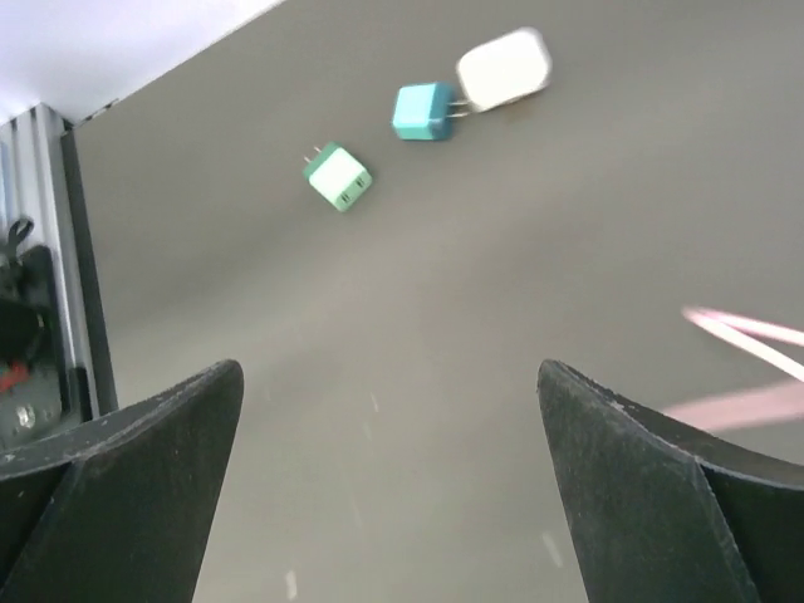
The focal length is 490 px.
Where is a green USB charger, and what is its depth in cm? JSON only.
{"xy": [336, 175], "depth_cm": 41.7}
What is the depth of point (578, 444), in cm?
11.6
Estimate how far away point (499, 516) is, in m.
0.331
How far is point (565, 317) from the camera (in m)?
0.357
